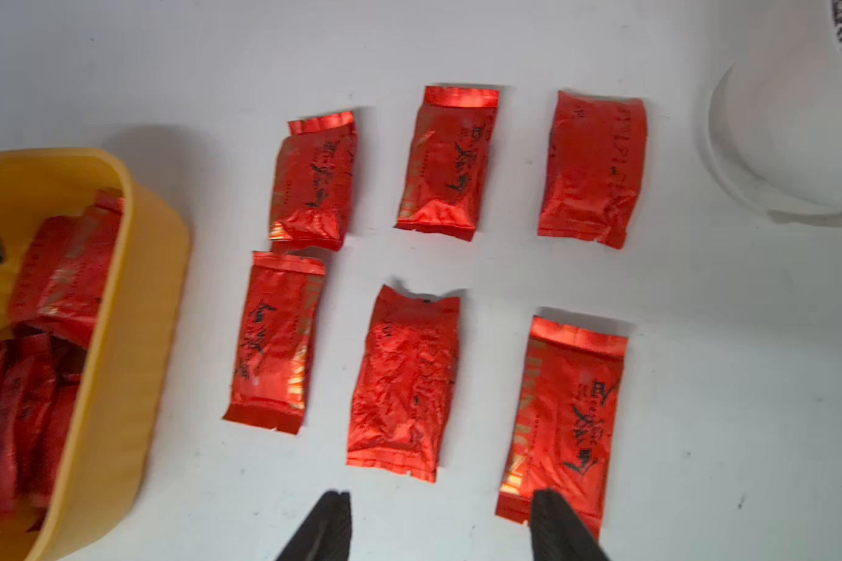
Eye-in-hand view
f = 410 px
In the gripper's forward direction, the gap from the tips to the sixth sachet near <564, 414> measures 112 mm.
To grasp the sixth sachet near <564, 414>, the jaws have to slide right.
